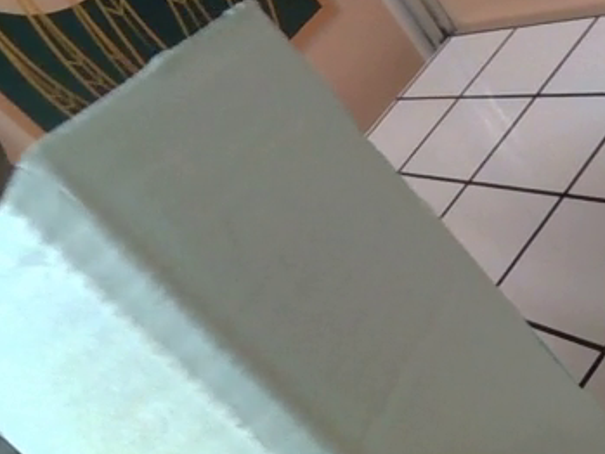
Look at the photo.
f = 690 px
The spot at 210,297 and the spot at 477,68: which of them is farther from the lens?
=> The spot at 477,68
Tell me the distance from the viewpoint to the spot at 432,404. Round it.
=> Approx. 9 centimeters
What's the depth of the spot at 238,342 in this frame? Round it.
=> Approx. 8 centimeters
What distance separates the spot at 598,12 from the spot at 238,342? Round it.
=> Approx. 64 centimeters
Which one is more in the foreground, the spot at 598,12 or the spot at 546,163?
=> The spot at 546,163
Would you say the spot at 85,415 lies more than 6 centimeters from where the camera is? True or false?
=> True
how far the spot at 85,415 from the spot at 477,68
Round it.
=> Approx. 65 centimeters
